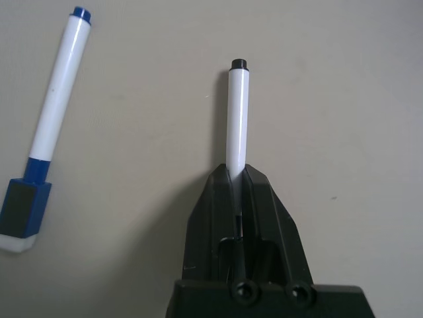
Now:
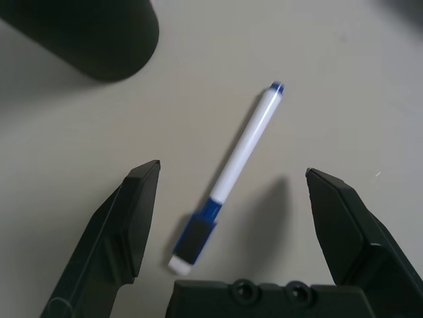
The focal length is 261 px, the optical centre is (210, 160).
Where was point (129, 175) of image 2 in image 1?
on the gripper
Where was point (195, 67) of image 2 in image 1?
out of view
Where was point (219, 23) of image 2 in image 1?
out of view
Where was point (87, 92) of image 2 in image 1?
out of view
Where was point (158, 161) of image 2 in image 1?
out of view
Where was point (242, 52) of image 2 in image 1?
out of view
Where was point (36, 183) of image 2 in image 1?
out of view
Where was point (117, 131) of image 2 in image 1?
out of view
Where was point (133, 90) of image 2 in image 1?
out of view
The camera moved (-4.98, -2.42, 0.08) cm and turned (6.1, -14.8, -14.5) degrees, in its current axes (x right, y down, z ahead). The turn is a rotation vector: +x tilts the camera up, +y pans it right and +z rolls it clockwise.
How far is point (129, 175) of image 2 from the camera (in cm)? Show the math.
Match in image 1: it moves with the camera, so can't triangulate
Estimated depth ~ 10.5 cm
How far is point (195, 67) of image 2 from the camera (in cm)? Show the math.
Match in image 1: out of view, so can't triangulate
Estimated depth ~ 17.2 cm
